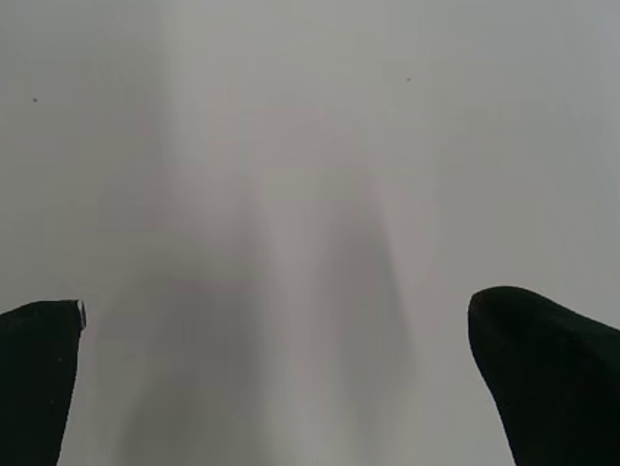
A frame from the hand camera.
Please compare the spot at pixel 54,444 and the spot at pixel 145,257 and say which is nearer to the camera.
the spot at pixel 54,444
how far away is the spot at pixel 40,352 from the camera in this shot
around 80 mm
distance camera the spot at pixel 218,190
around 141 mm
